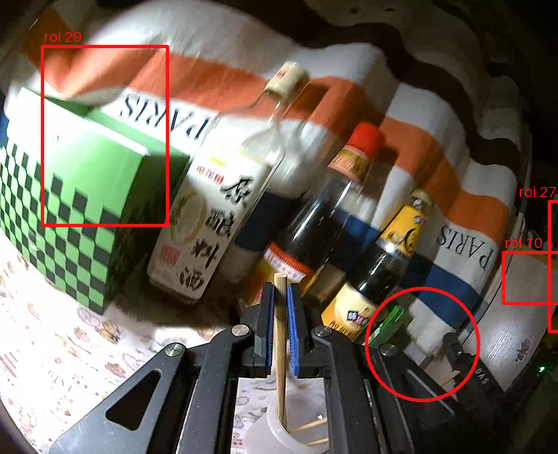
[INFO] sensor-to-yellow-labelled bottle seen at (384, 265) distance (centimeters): 22.1
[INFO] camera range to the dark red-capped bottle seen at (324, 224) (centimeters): 19.8
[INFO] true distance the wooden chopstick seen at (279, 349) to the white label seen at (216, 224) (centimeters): 10.7
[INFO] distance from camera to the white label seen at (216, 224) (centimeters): 16.9
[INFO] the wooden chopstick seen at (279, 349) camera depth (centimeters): 12.6
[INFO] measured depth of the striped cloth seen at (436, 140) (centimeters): 19.9
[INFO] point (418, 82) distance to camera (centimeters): 19.1
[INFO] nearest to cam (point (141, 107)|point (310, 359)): point (310, 359)
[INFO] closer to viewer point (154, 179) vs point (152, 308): point (154, 179)
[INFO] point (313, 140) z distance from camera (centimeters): 19.0
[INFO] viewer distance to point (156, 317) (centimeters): 16.3
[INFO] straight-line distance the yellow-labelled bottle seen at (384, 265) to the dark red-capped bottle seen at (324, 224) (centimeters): 9.2
